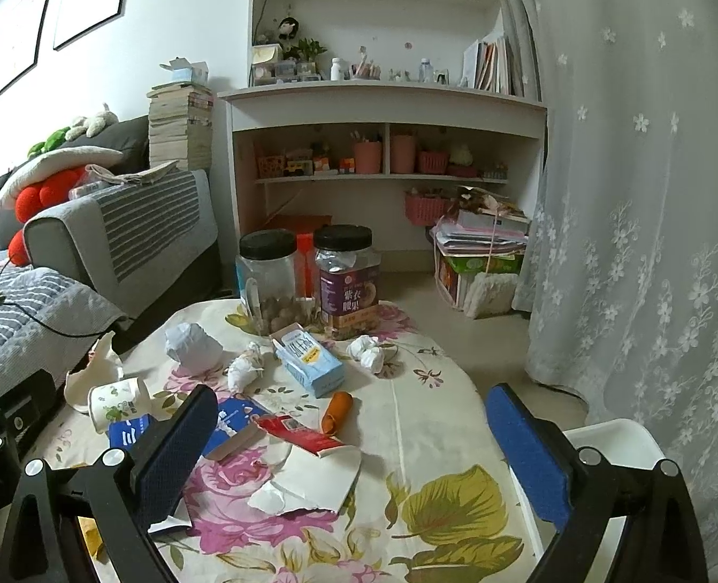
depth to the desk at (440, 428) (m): 0.360
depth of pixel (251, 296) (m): 0.521
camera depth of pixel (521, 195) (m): 1.081
